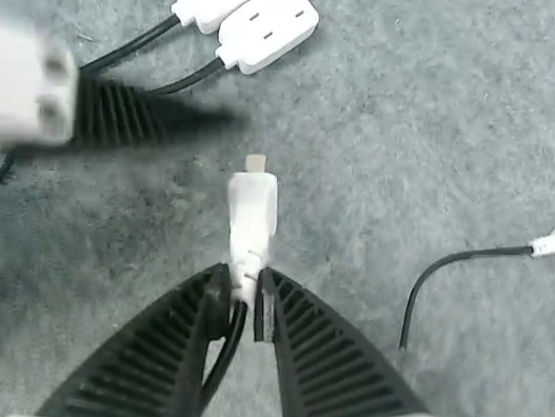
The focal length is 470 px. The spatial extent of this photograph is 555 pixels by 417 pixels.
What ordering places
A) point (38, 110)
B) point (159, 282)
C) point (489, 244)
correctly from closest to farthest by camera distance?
1. point (38, 110)
2. point (159, 282)
3. point (489, 244)

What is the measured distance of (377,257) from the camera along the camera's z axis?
0.266 m

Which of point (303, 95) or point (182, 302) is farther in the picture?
point (303, 95)

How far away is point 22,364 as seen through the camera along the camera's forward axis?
22.3 centimetres

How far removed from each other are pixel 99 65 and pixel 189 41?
0.048 meters

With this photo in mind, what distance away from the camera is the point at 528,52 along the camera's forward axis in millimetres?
307

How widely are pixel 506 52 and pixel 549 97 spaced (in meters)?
0.041

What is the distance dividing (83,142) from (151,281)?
14.1cm

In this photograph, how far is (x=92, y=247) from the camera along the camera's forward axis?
0.235 m

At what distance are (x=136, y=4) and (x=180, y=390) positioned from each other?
0.740ft

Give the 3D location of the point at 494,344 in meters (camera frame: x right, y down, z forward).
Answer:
(0.126, 0.079, 0.278)

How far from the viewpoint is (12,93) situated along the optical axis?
9.2 centimetres

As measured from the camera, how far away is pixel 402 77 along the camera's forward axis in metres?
0.283

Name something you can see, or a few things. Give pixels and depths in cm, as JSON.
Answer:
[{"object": "white two-prong plug", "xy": [250, 216], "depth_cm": 14.5}]

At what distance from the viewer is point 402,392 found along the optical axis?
86mm

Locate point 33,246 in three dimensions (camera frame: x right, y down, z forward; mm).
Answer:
(-117, 18, 229)

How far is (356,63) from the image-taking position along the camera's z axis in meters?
0.278

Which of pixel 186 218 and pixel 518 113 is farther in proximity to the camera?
pixel 518 113
